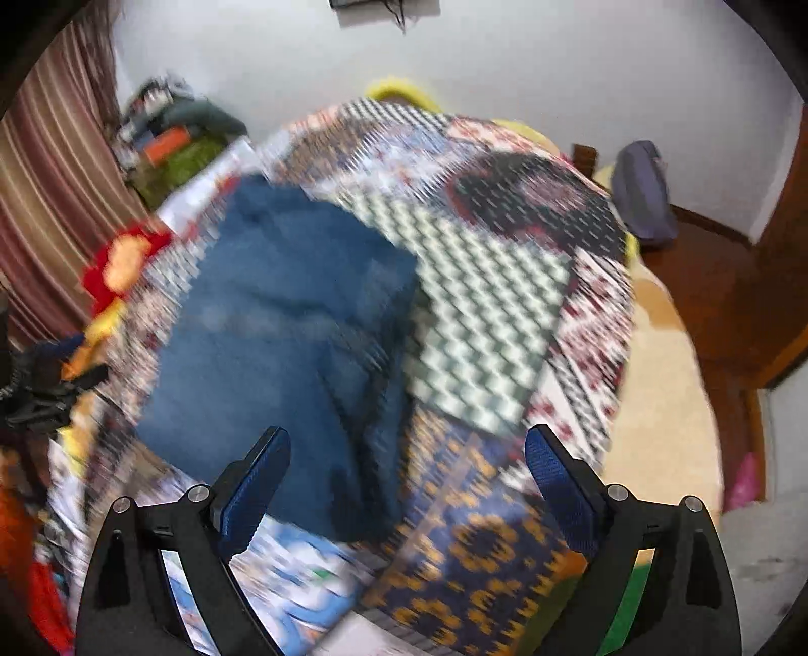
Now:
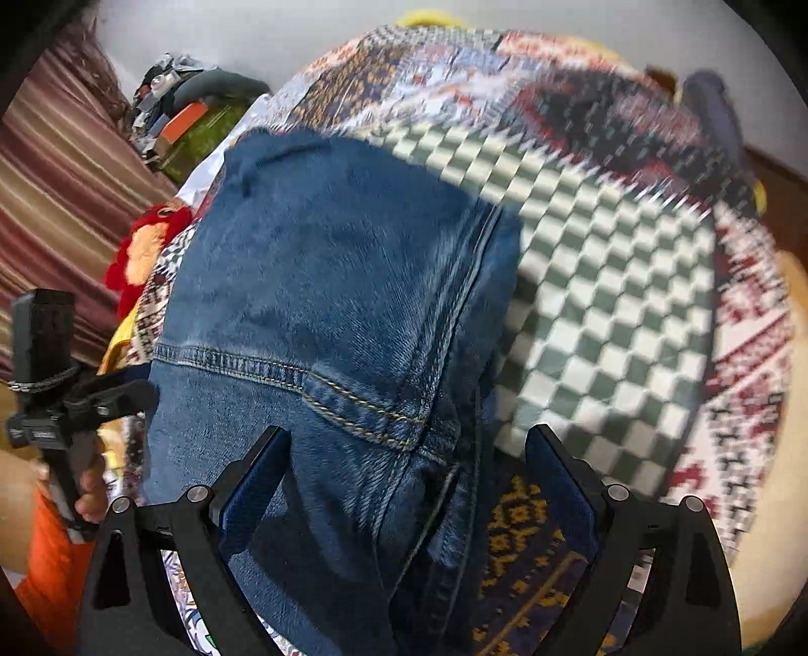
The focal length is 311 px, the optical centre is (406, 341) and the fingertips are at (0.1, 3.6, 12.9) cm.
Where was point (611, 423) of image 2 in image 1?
[481, 377]
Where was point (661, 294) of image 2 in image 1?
[523, 305]
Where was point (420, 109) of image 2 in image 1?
[376, 185]
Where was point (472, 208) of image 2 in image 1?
[400, 252]
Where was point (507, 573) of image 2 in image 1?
[419, 477]
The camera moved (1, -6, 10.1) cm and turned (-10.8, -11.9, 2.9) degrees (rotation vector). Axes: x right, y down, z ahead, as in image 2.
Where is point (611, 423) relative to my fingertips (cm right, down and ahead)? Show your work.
In image 1: (481, 377)
Lens distortion: too large to triangulate
Estimated depth ~ 12.3 cm
Right of the camera ~ 9.9 cm
Down from the camera ~ 4.0 cm
Offset = (right, down, depth) - fingertips = (9.9, 4.0, 12.3) - (0.1, 3.6, 12.9) = (9.8, 0.4, -0.6) cm
Is that point where the fingertips would close? no
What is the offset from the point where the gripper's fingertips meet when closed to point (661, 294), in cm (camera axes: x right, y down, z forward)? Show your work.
In image 1: (523, 305)
Lens distortion: too large to triangulate
Estimated depth ~ 12.7 cm
Right of the camera ~ 14.0 cm
Down from the camera ~ -2.6 cm
Offset = (right, down, depth) - fingertips = (14.0, -2.6, 12.7) - (0.1, 3.6, 12.9) = (13.9, -6.2, -0.2) cm
Is that point where the fingertips would close? no
